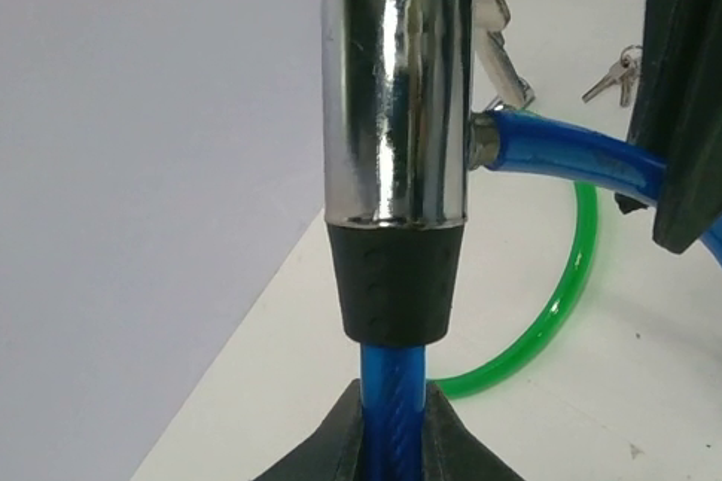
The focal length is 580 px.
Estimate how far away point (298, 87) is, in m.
0.553
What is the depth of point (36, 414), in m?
0.531
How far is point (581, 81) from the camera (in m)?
0.427
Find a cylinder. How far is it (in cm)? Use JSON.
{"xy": [396, 14], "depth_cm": 8.5}
